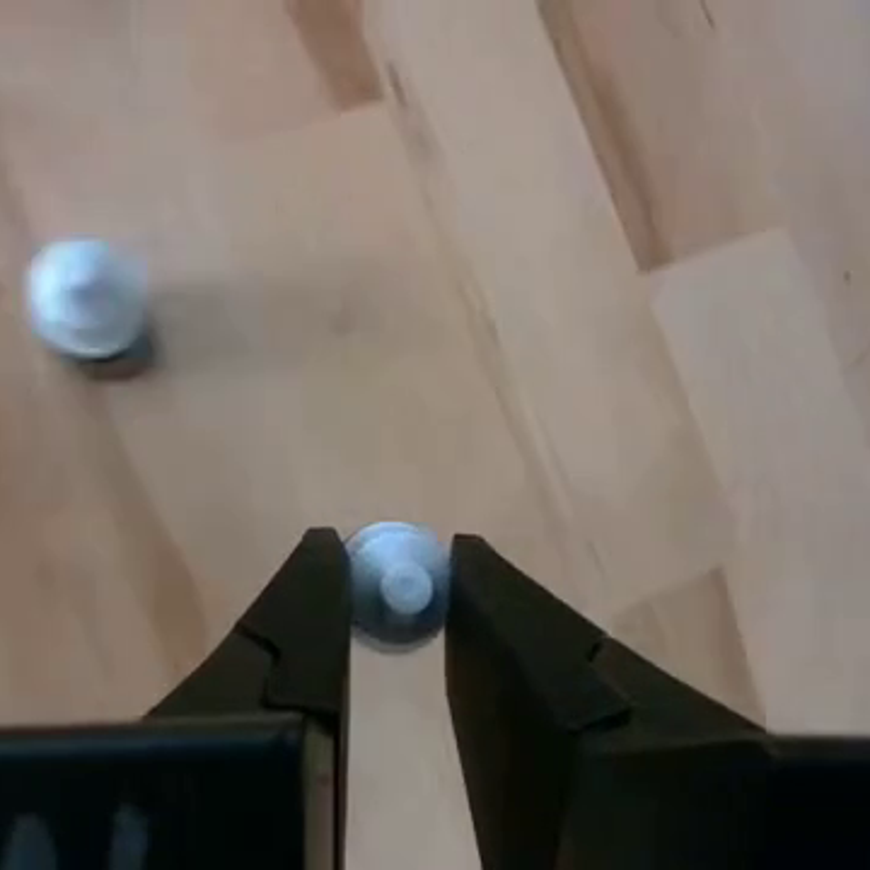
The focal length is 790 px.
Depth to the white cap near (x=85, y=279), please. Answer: Roughly 0.115 m.
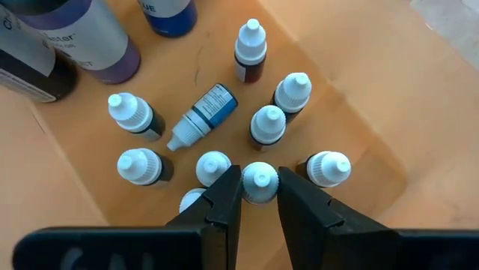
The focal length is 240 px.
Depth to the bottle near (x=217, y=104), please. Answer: Roughly 0.139 m.
